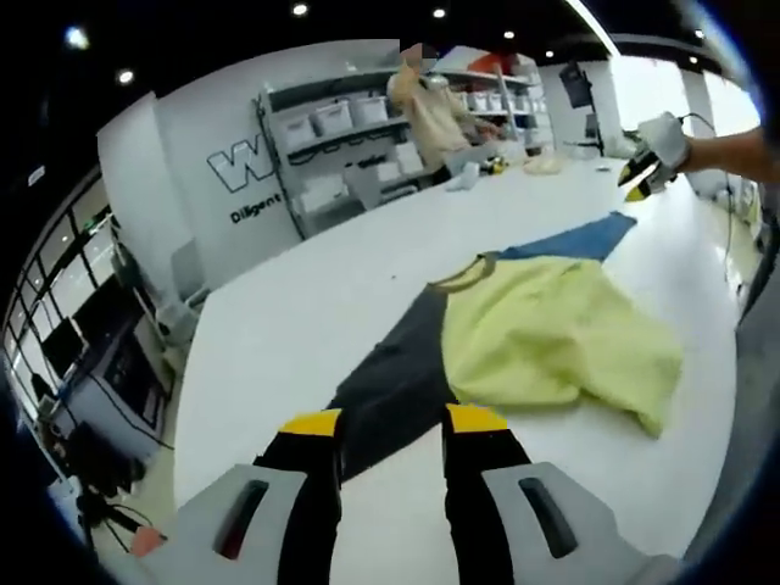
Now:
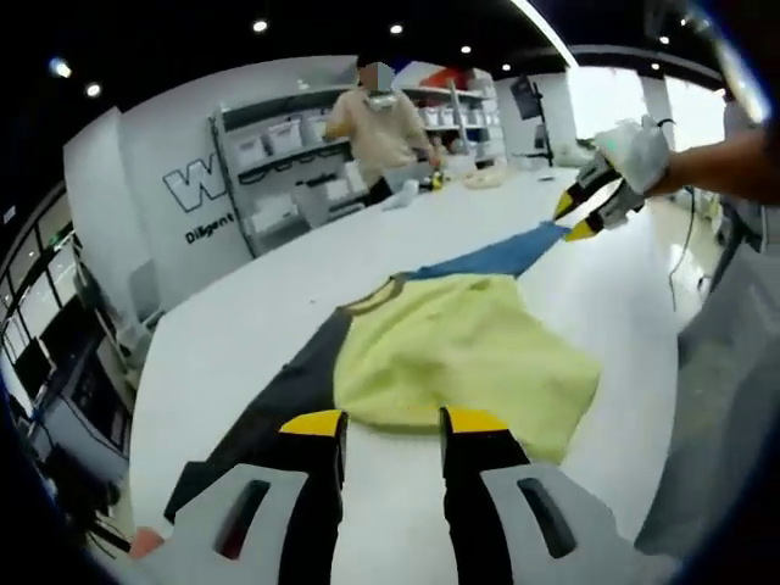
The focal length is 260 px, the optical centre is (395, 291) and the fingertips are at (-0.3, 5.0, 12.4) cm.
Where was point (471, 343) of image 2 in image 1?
[589, 320]
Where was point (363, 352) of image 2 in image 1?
[470, 330]
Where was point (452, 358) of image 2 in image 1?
[577, 335]
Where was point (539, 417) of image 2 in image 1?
[649, 392]
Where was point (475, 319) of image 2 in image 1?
[587, 298]
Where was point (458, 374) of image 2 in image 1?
[584, 351]
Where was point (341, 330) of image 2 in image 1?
[438, 308]
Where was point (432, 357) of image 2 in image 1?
[557, 333]
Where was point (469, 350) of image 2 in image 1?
[589, 327]
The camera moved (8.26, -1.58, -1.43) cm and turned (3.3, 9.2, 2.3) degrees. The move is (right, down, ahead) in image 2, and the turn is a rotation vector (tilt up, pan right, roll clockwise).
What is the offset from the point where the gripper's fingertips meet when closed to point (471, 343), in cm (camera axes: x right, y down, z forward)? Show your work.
Same point in image 1: (589, 320)
Lens distortion: too large to triangulate
Estimated depth ≈ 24.1 cm
Right of the camera ≈ 7.3 cm
Down from the camera ≈ 5.0 cm
From the fingertips = (right, down, depth) − fingertips = (7.3, 5.0, 24.1) − (-0.3, 5.0, 12.4) = (7.6, 0.0, 11.7) cm
Between the fingers? no
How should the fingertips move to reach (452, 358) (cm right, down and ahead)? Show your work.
Same point in image 1: (577, 335)
Lens distortion: too large to triangulate
Estimated depth ≈ 22.2 cm
Right of the camera ≈ 5.1 cm
Down from the camera ≈ 6.0 cm
From the fingertips = (right, down, depth) − fingertips = (5.1, 6.0, 22.2) − (-0.3, 5.0, 12.4) = (5.4, 1.0, 9.8) cm
Between the fingers? no
